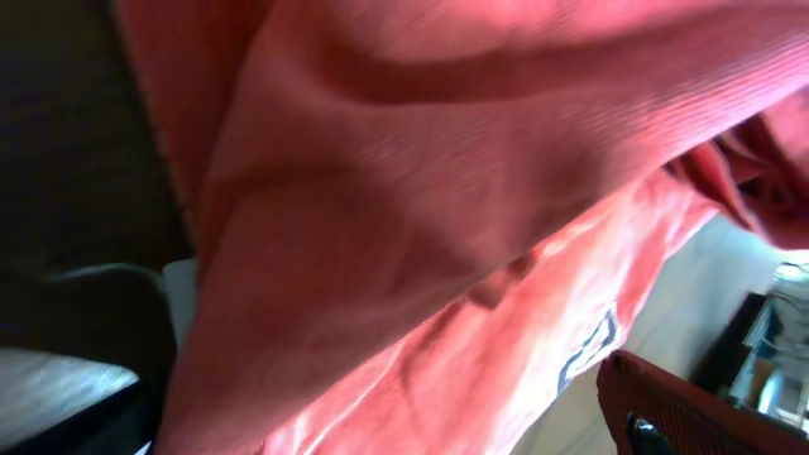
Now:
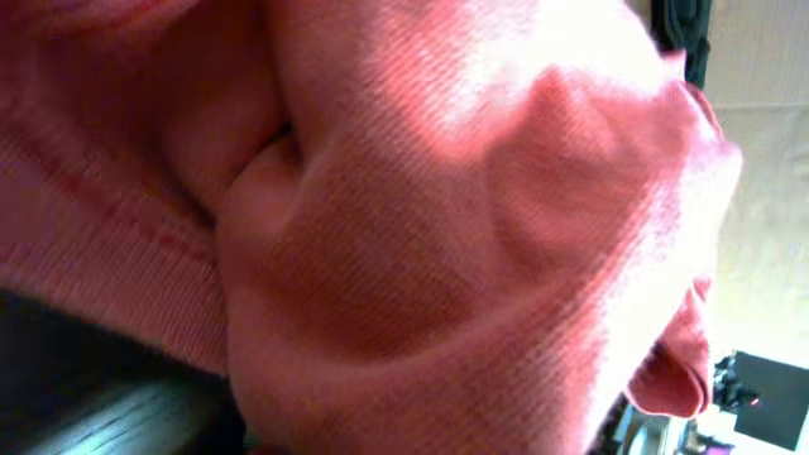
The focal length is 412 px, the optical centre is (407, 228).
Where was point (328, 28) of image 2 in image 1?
out of view
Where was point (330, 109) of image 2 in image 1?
out of view
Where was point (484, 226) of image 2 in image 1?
out of view
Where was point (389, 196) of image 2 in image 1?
out of view
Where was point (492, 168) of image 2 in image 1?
out of view
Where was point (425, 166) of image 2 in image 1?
out of view
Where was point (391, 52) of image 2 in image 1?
out of view
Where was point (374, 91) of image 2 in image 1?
out of view
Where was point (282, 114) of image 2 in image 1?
out of view
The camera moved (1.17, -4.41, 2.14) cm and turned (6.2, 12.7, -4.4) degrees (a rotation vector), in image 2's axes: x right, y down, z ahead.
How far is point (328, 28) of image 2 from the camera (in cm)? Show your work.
Same point in image 1: out of view, so can't triangulate
Estimated depth ≈ 7.4 cm
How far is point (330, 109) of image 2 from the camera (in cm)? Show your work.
Same point in image 1: out of view, so can't triangulate
Estimated depth ≈ 7.3 cm
